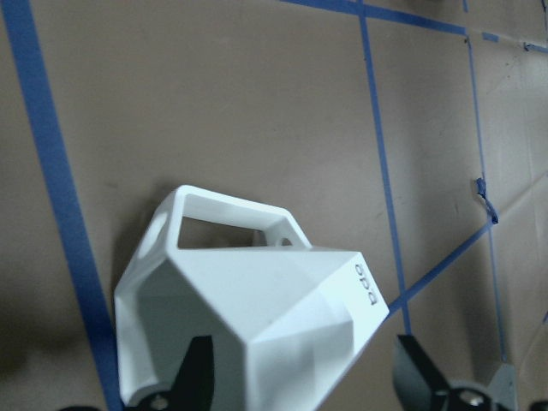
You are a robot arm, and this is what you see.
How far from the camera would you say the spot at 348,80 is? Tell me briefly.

Roughly 29.0 cm.

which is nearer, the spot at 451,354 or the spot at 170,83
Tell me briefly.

Going with the spot at 170,83.

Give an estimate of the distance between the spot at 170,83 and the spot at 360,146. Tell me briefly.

Straight line: 16.1 cm.

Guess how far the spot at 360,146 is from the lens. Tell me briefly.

Maybe 29.9 cm.

